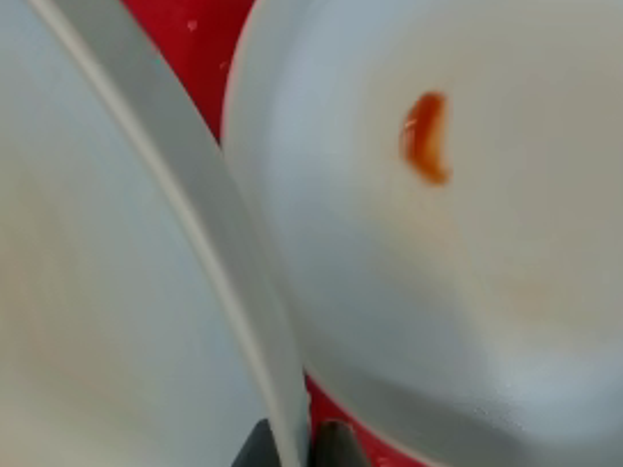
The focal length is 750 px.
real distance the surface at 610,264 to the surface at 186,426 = 14.9 centimetres.
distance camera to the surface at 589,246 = 21.9 centimetres.
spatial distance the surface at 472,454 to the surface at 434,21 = 12.2 centimetres.
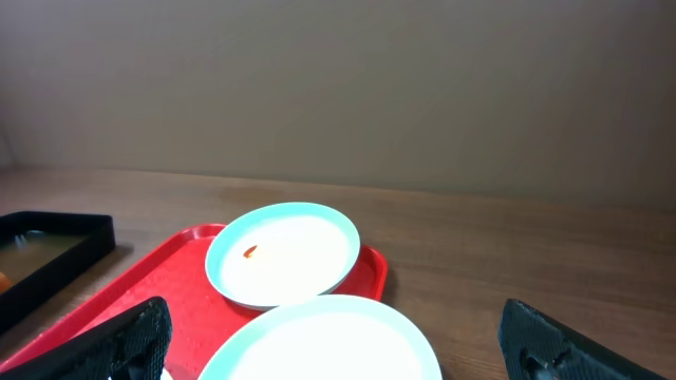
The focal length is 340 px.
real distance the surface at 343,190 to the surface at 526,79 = 34.0 centimetres.
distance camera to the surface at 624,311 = 34.0 centimetres.
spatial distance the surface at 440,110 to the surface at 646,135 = 29.4 centimetres.
